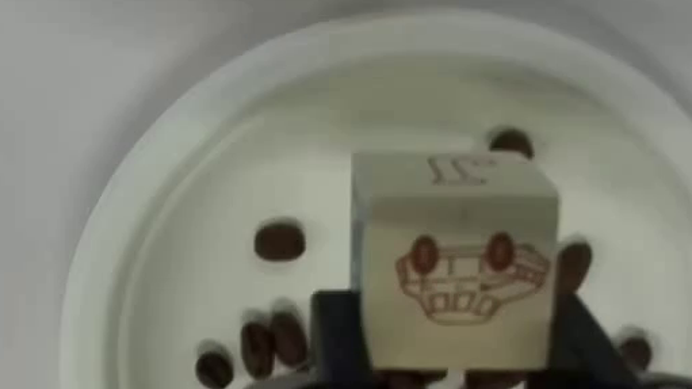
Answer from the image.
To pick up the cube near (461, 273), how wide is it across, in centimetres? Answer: 3.2 centimetres
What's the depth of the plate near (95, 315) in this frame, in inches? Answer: 8.4 inches
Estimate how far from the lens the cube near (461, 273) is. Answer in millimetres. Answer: 153 millimetres
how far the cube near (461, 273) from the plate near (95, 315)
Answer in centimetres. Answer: 9.1 centimetres
